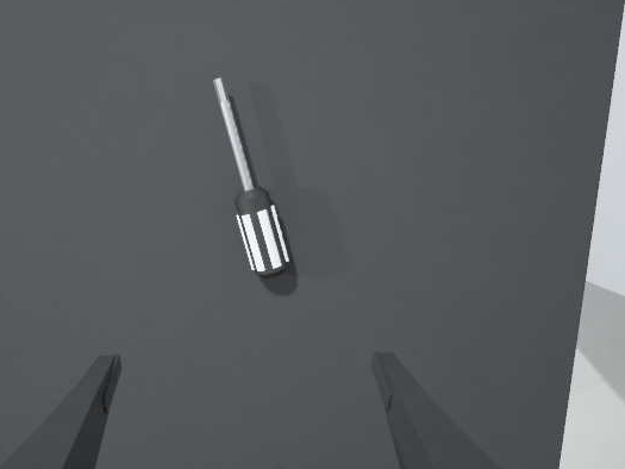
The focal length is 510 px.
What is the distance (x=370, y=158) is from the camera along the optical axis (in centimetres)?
24.8

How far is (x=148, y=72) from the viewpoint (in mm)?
229

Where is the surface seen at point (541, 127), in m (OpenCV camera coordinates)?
(0.105, -0.049, 0.256)

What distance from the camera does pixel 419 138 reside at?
0.820 feet

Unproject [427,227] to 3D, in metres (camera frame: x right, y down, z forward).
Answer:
(0.055, -0.003, 0.258)

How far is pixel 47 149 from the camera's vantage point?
0.228 metres

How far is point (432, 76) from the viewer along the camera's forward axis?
0.806 ft

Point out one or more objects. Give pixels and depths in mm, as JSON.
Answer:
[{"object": "screwdriver", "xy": [254, 206], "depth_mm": 228}]

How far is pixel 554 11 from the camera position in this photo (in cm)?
24.8

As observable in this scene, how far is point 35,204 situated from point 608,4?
0.910 ft

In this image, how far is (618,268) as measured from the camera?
758 mm

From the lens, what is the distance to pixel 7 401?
245 millimetres

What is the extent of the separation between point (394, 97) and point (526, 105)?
62mm

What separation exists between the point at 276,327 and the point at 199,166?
0.089 m
